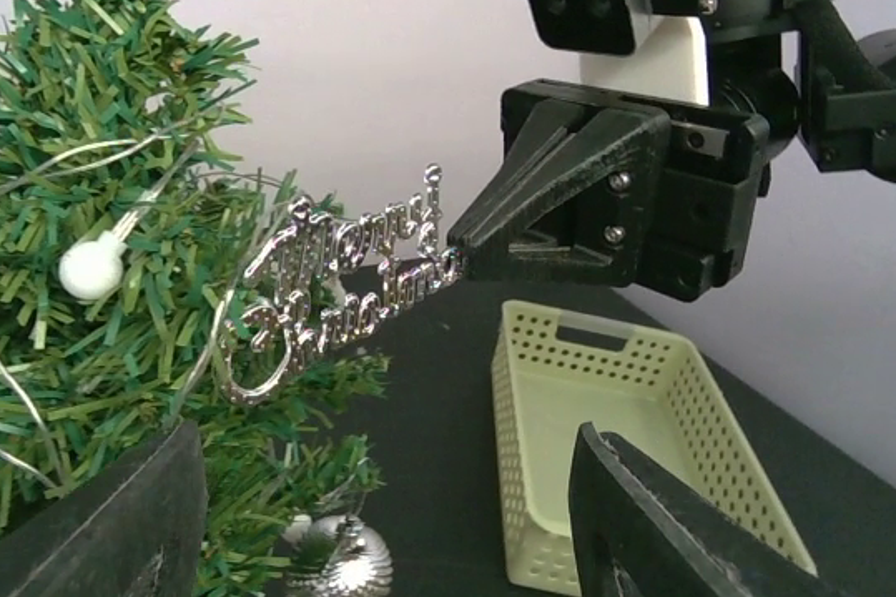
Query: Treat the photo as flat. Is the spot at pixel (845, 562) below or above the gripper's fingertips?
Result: The spot at pixel (845, 562) appears below the gripper's fingertips in the photo.
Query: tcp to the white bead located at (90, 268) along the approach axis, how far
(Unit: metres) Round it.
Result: Around 0.08 metres to go.
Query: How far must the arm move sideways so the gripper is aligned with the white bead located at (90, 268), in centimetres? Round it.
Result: 8 centimetres left, approximately.
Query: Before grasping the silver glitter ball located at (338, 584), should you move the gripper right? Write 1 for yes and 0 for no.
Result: 0
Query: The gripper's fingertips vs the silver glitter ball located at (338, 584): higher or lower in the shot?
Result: The gripper's fingertips are higher in the shot.
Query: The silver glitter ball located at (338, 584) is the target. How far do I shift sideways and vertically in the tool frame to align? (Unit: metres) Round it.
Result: Shift 0.02 metres left and 0.18 metres down.
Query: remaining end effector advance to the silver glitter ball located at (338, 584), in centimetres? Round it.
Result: Close to 11 centimetres.
